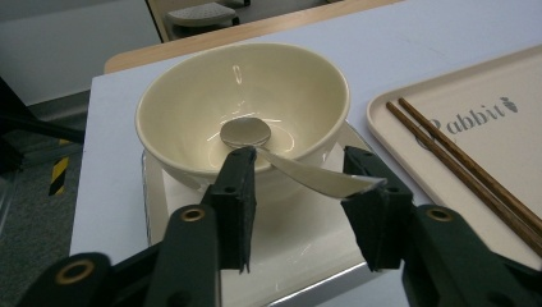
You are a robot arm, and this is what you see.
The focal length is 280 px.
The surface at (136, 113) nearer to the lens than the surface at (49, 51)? yes
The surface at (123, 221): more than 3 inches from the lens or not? yes
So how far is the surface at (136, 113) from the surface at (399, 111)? about 7.6 inches
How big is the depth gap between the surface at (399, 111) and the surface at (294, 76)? about 1.2 inches
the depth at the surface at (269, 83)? about 8.2 inches
